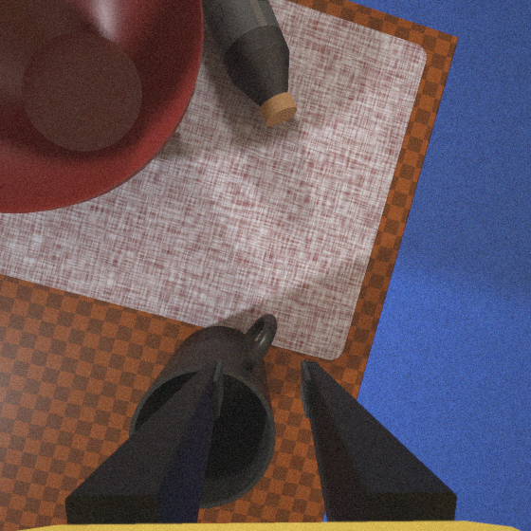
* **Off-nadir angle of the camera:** 4°
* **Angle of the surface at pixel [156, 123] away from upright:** 41°
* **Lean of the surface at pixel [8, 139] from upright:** 43°
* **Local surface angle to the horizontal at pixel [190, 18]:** 63°
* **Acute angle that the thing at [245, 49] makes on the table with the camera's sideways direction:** 66°
